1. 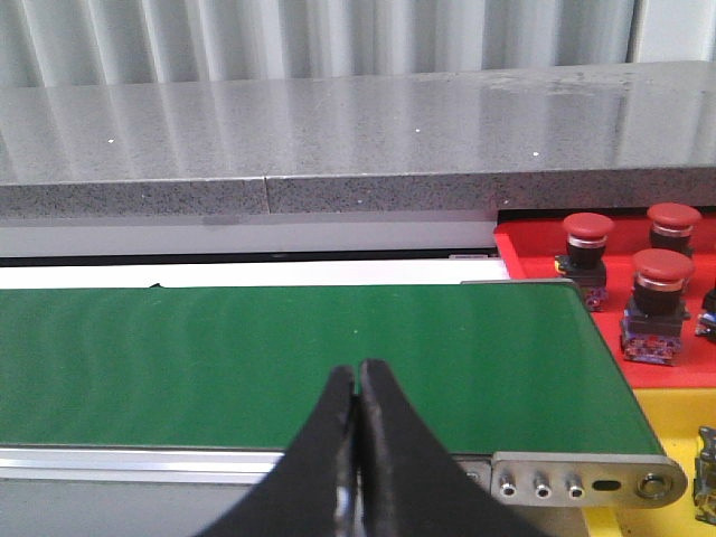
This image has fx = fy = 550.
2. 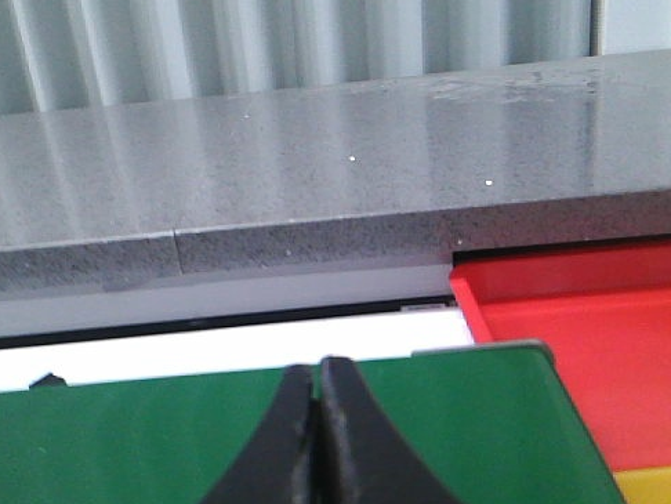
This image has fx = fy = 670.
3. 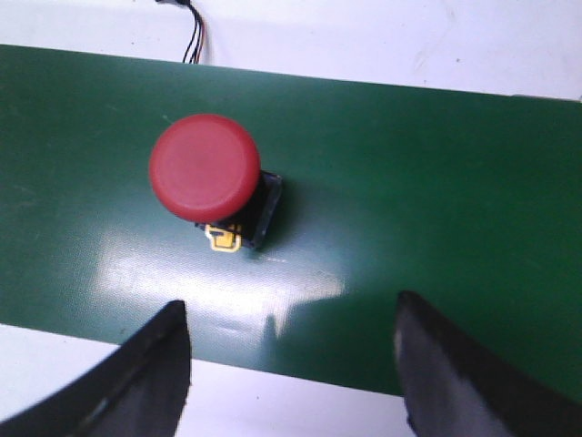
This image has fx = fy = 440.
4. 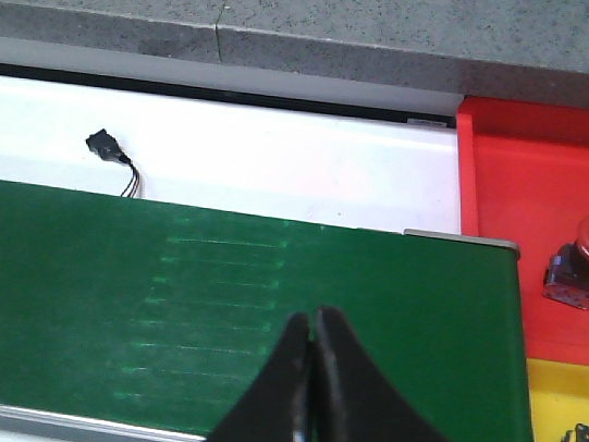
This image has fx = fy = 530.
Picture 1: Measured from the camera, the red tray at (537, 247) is 21 in away.
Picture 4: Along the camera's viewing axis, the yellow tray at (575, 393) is 14 in out.
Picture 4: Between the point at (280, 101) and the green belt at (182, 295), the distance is 10 in.
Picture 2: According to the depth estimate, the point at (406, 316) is 22 in from the camera.
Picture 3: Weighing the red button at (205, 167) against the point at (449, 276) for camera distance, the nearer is the red button at (205, 167).
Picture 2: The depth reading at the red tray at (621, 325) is 20 in.
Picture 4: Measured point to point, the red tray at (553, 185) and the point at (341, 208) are 8 in apart.
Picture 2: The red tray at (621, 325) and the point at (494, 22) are 25 in apart.
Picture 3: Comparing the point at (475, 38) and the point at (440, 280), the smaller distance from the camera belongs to the point at (440, 280).
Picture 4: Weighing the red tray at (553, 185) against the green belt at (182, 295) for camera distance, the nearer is the green belt.
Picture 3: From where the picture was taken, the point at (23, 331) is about 11 in away.
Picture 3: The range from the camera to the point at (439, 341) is 3 in.
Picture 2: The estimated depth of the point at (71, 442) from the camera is 14 in.
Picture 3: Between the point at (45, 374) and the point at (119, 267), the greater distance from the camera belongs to the point at (45, 374).
